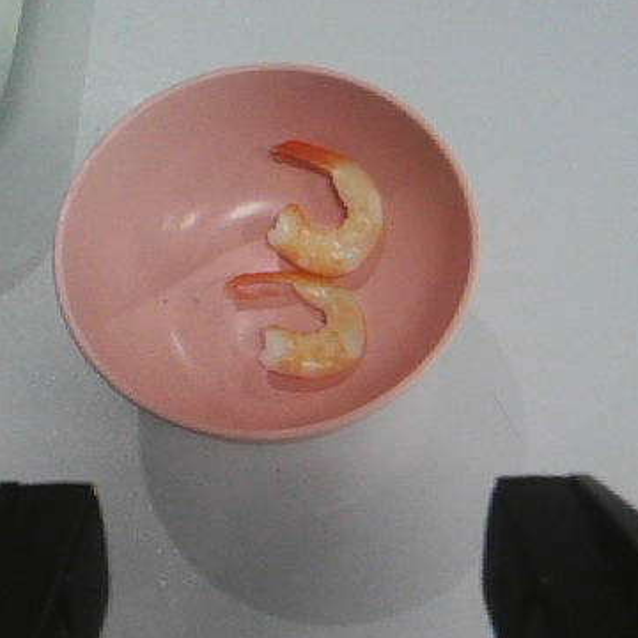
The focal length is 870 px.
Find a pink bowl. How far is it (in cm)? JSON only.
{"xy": [169, 210], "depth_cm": 32.1}
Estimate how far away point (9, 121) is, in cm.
37.6
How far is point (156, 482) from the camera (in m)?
0.306
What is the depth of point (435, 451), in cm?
30.5
